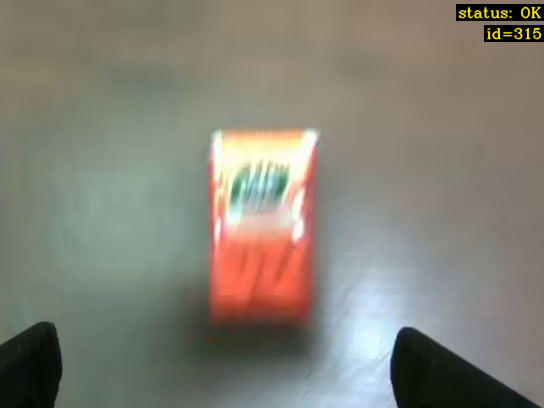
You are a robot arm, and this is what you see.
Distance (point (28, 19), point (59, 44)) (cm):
1.8
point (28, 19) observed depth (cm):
17.0
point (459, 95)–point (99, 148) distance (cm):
14.8
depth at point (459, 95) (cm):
18.2
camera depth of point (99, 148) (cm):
17.0
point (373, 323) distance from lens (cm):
17.5
